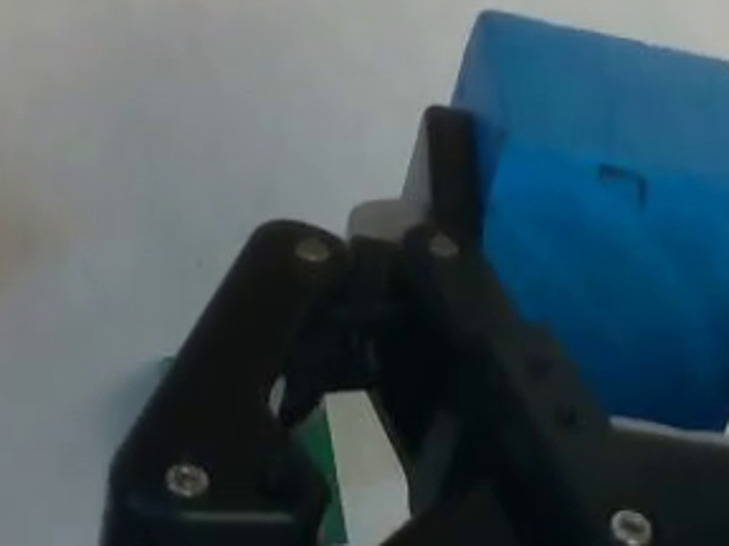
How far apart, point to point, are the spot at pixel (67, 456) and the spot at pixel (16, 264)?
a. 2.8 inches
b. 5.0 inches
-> a
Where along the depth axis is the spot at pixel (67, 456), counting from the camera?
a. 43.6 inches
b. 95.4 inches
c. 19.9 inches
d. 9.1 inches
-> c
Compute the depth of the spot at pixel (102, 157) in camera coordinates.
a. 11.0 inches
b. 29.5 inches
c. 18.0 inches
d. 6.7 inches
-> c
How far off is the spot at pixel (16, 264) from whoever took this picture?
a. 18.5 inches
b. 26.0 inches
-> a
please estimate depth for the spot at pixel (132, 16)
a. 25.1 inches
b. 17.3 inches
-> b
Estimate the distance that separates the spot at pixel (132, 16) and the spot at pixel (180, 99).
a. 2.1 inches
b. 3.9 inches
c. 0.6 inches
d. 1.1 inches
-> d
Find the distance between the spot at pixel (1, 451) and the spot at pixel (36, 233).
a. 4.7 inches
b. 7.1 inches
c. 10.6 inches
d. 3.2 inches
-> d
